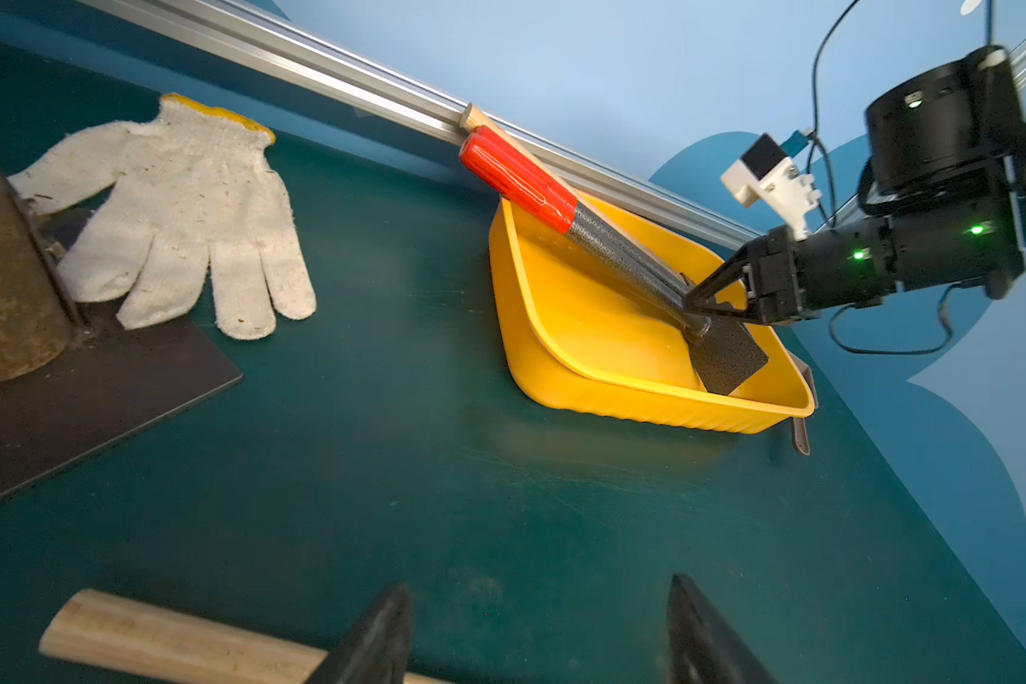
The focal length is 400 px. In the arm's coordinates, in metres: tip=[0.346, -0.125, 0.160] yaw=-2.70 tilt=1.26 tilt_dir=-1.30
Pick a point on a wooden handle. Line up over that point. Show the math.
Wooden handle: at (109, 632)
Where the gripper would land: (393, 667)
Offset right in the image ≈ -0.106 m
Offset up in the image ≈ 0.001 m
Image right, in the arm's axes = (cos(yaw), sin(yaw)) = (cos(-2.70), sin(-2.70)) = (-0.904, -0.427)
Image up, in the arm's axes = (-sin(yaw), cos(yaw)) = (0.427, -0.904)
Move = offset right · image right + offset up · image up = -0.106 · (-0.904, -0.427) + 0.001 · (0.427, -0.904) = (0.096, 0.044) m
New position = tip + move = (0.346, -0.125) + (0.096, 0.044) = (0.442, -0.081) m
Distance to move = √(0.096² + 0.044²) = 0.106 m
Lined up already (within 0.02 m)? 0.106 ≥ 0.02, so no
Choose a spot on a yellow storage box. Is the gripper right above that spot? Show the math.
Yellow storage box: at (596, 351)
Where the gripper would land: (393, 667)
Offset right in the image ≈ 0.136 m
Offset up in the image ≈ 0.240 m
Image right, in the arm's axes = (cos(yaw), sin(yaw)) = (cos(-2.70), sin(-2.70)) = (-0.904, -0.427)
Image up, in the arm's axes = (-sin(yaw), cos(yaw)) = (0.427, -0.904)
Move = offset right · image right + offset up · image up = 0.136 · (-0.904, -0.427) + 0.240 · (0.427, -0.904) = (-0.020, -0.275) m
New position = tip + move = (0.346, -0.125) + (-0.020, -0.275) = (0.326, -0.400) m
Distance to move = √((-0.020)² + (-0.275)²) = 0.276 m
Lined up (within 0.02 m)? 0.276 ≥ 0.02, so no
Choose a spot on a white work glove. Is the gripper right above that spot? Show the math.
White work glove: at (194, 210)
Where the gripper would land: (393, 667)
Offset right in the image ≈ -0.187 m
Offset up in the image ≈ 0.220 m
Image right, in the arm's axes = (cos(yaw), sin(yaw)) = (cos(-2.70), sin(-2.70)) = (-0.904, -0.427)
Image up, in the arm's axes = (-sin(yaw), cos(yaw)) = (0.427, -0.904)
Move = offset right · image right + offset up · image up = -0.187 · (-0.904, -0.427) + 0.220 · (0.427, -0.904) = (0.263, -0.119) m
New position = tip + move = (0.346, -0.125) + (0.263, -0.119) = (0.609, -0.244) m
Distance to move = √(0.263² + (-0.119)²) = 0.289 m
Lined up (within 0.02 m)? 0.289 ≥ 0.02, so no
